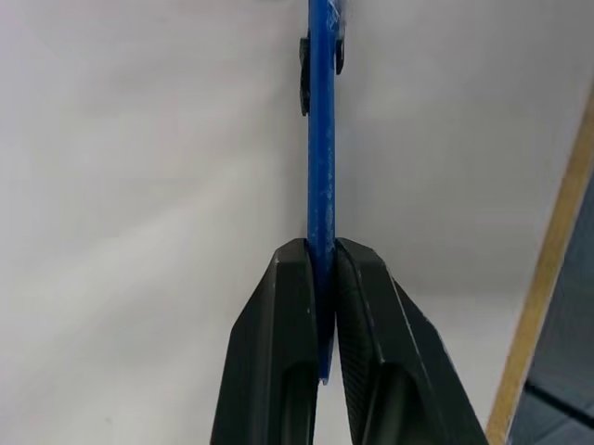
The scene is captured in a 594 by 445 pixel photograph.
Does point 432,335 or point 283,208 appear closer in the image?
point 432,335

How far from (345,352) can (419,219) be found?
4.6 cm

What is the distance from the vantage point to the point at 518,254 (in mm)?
100

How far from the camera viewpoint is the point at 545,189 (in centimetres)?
9.8

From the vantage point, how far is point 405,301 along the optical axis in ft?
0.225

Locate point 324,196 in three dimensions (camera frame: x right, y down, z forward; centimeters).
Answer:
(0.6, -0.6, 8.4)

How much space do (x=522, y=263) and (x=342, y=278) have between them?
5.7cm

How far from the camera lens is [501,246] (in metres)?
0.101

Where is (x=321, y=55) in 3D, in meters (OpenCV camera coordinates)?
(0.006, -0.041, 0.087)

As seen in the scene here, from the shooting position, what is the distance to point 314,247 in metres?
0.085

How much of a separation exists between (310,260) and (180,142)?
5.7 cm

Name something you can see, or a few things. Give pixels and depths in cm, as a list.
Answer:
- blue cutter (321, 138): 8.7 cm

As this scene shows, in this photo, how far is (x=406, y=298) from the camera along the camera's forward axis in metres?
0.070

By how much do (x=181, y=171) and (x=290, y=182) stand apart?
0.112 ft

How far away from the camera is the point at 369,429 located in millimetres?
64

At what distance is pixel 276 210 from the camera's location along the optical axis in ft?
0.351

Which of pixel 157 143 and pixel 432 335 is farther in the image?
pixel 157 143
